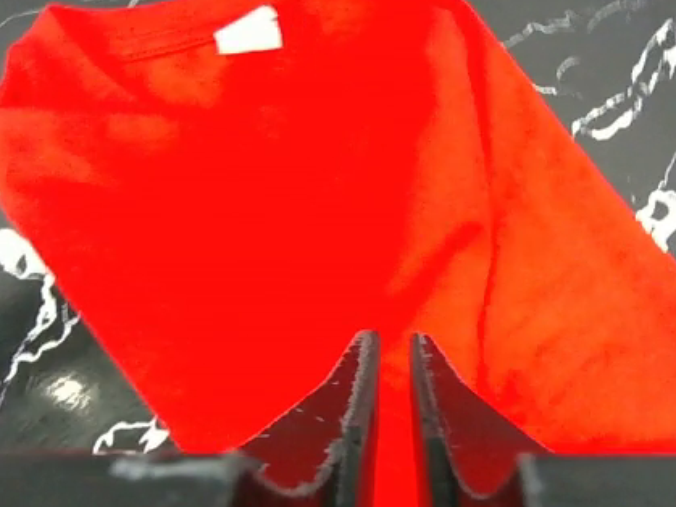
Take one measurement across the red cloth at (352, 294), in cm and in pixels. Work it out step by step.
Actual size: about 21.5 cm
Endpoints: (176, 440), (560, 124)
Apparent size = sqrt((560 - 176)^2 + (440 - 124)^2) = 497 px
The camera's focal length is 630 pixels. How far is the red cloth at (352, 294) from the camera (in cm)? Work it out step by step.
Depth = focal length * actual size / apparent size = 630 * 21.5 / 497 = 27.3 cm
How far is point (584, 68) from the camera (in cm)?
31.5
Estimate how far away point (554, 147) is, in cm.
29.3
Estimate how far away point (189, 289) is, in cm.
24.7
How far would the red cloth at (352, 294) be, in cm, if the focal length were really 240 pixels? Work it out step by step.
Depth = focal length * actual size / apparent size = 240 * 21.5 / 497 = 10.4 cm
